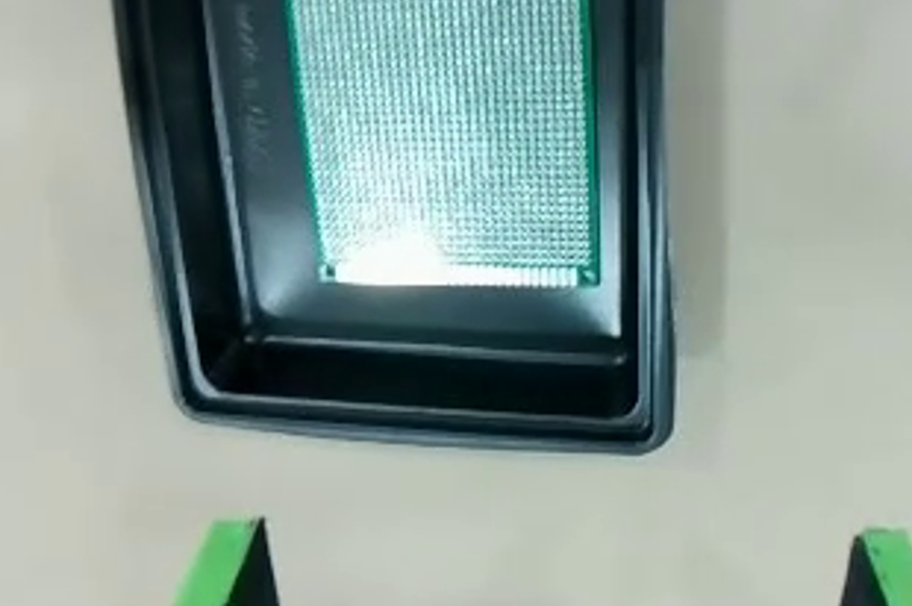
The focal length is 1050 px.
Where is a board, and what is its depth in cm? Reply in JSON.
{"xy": [445, 57], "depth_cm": 26.6}
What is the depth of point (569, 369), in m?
0.29
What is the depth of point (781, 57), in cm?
25.3
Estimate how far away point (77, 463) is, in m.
0.35
